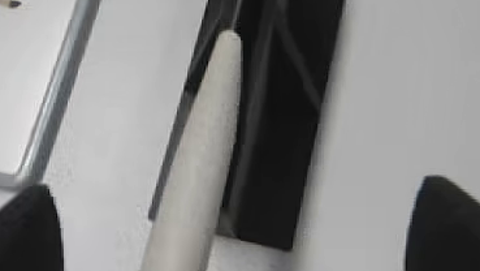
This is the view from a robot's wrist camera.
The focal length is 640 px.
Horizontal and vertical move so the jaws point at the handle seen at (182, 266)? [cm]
1.6 cm left and 5.4 cm down, roughly.
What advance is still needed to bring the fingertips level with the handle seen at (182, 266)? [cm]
Estimated 5.7 cm.
